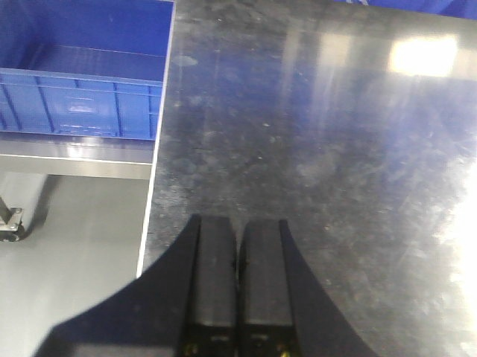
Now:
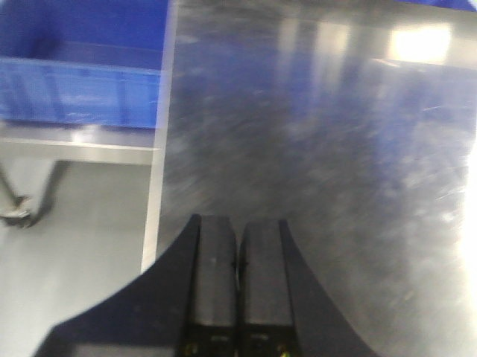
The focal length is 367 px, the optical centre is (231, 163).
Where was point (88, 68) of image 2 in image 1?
[83, 78]
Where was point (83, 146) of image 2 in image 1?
[76, 158]
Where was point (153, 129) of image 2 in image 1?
[152, 142]
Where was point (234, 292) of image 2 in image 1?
on the gripper
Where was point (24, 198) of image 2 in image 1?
[14, 212]
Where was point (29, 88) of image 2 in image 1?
[19, 98]
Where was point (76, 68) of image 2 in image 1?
[70, 77]
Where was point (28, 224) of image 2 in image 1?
[18, 238]
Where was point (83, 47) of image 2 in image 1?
[79, 52]
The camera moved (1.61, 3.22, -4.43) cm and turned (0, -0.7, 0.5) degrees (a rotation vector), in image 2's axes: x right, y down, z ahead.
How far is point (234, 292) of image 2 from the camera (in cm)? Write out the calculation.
Match in image 1: it moves with the camera, so can't triangulate
Depth ≈ 8.6 cm
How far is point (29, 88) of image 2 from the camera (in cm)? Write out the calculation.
Match in image 1: (19, 98)
Lens distortion: small
Without the rotation = (19, 98) rotated by (0, 0.7, -0.5) degrees = (24, 100)
Parallax in y = 100 - 88 = 12 px
Pixels from centre = 100 - 163 = -63 px
Depth = (focal length · move down - pixels from centre · move ahead) / parallax = (367 · 3.22 - (-63) · (-4.43)) / 12 = (1181.74 - 279.09) / 12 = 902.65 / 12 = 75.2 cm
